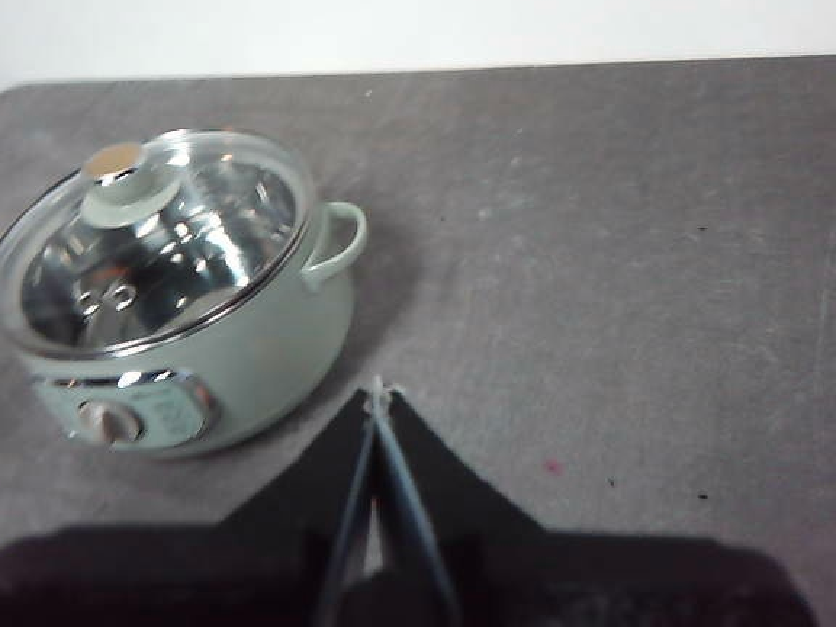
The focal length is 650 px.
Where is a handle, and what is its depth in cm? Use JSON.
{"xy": [315, 272], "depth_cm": 42.7}
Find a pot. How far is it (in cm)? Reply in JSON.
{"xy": [170, 293], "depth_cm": 54.4}
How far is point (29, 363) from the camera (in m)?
0.406
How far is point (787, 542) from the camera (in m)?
0.368
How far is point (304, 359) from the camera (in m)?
0.454
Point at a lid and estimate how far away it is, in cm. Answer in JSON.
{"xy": [141, 248], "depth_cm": 51.4}
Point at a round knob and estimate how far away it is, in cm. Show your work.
Location: (112, 423)
Opposite edges: (82, 423), (140, 423)
Apparent span = 140 - 82 = 58 px
True span ≈ 3.7 cm
Depth = focal length · true span / apparent span = 650 · 3.7 / 58 = 41.5 cm
